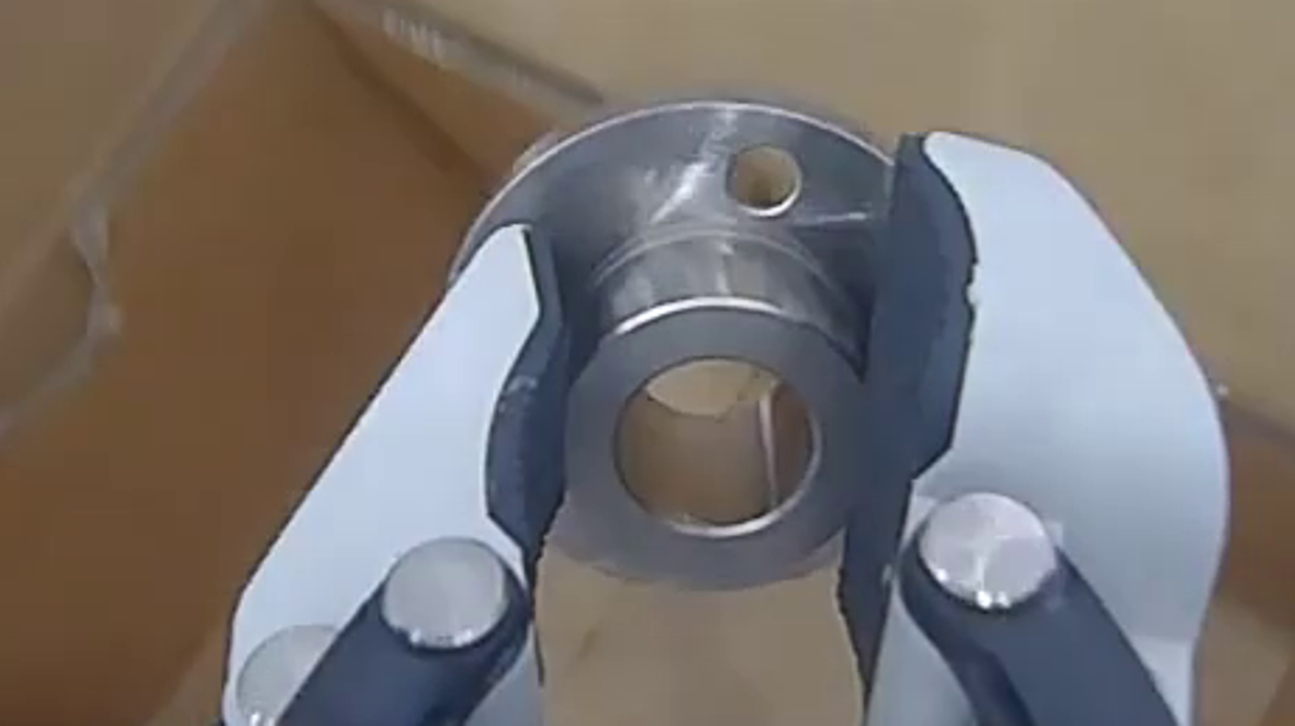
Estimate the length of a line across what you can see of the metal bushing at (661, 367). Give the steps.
Physical span ≈ 4.9 cm
Edges: (637, 578), (692, 105)
Span in the image = √((692 - 637)² + (578 - 105)²) = 476 px
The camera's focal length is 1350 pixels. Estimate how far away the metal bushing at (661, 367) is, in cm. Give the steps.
Distance = focal length · physical span / span in the image = 1350 · 4.9 / 476 = 13.9 cm
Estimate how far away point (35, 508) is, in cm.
35.4
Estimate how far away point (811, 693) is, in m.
0.394
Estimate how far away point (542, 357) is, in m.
0.113
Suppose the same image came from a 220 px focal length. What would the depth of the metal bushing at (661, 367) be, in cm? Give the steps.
Distance = focal length · physical span / span in the image = 220 · 4.9 / 476 = 2.3 cm
